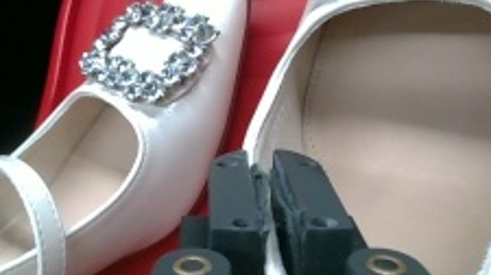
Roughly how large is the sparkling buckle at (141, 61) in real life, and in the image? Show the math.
True size ≈ 4.0 cm
Endpoints: (124, 97), (170, 5)
Size in the image = √((170 - 124)² + (97 - 5)²) = 103 px
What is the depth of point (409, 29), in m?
0.151
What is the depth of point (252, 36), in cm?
20.2
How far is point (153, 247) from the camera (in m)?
0.202
